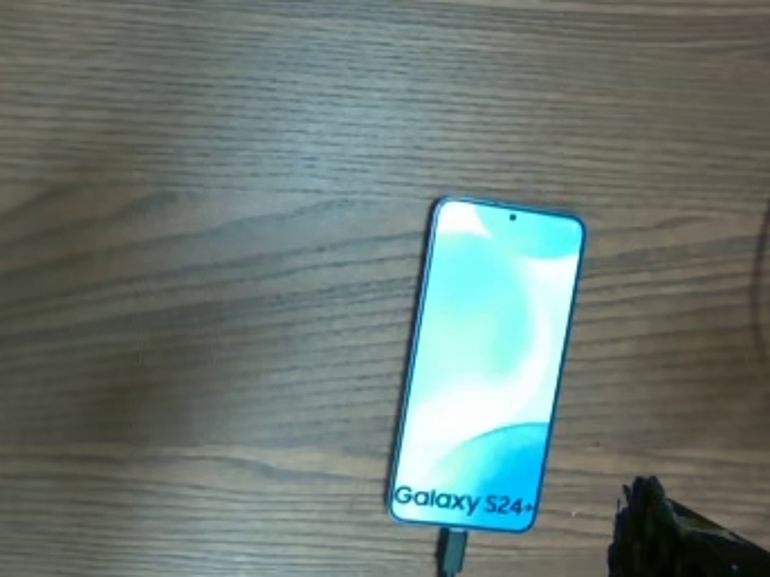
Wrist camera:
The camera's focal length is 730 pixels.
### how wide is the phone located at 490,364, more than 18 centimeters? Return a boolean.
false

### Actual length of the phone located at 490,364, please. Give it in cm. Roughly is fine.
Around 16 centimeters long.

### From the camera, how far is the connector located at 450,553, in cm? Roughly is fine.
The depth is 36 centimeters.

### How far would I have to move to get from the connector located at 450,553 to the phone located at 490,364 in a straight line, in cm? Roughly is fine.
My estimate is 10 centimeters.

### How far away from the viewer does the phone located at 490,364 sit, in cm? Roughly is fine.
35 centimeters, roughly.

